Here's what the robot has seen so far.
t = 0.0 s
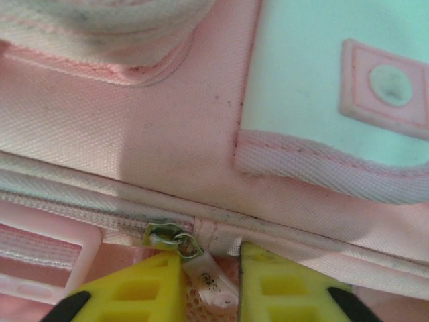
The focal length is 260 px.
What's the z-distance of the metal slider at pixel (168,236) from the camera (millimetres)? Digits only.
76
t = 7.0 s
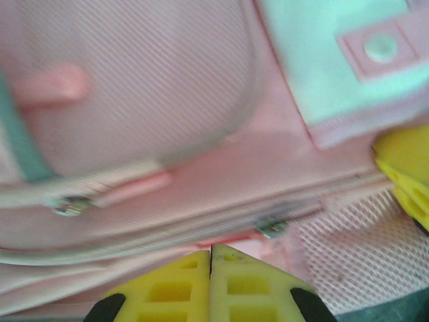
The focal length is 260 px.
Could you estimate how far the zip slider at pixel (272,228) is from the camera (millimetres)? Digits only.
125
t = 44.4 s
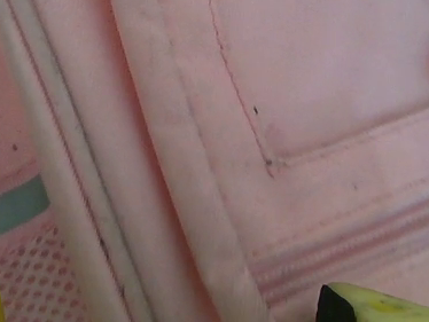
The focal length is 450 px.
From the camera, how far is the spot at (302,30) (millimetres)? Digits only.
115
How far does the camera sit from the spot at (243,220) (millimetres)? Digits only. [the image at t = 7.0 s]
122
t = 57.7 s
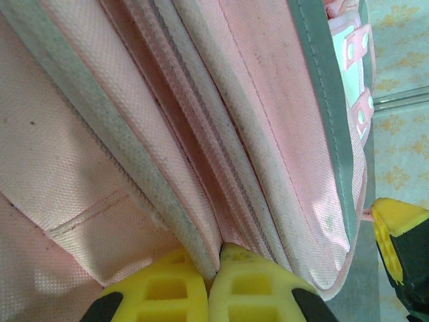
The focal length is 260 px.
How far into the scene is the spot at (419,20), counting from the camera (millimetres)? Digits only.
456
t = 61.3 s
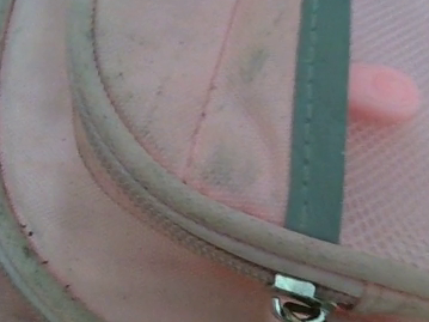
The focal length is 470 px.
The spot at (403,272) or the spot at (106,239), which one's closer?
spot at (403,272)
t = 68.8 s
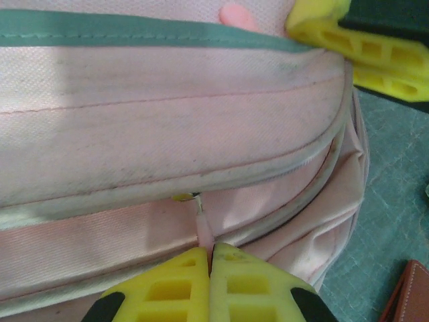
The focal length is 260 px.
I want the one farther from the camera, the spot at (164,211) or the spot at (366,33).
spot at (164,211)
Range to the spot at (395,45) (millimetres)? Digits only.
82
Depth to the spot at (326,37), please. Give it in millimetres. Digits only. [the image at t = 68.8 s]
100
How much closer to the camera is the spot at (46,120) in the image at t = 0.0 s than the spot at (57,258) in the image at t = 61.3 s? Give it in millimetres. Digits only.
29
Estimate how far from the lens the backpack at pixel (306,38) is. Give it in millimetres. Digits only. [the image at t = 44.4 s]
115
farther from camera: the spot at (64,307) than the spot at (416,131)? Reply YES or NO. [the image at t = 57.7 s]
NO
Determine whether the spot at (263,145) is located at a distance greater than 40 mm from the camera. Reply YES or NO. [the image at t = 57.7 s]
YES
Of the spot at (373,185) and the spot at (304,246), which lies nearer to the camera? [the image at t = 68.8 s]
spot at (304,246)
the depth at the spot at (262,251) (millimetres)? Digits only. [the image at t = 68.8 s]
119
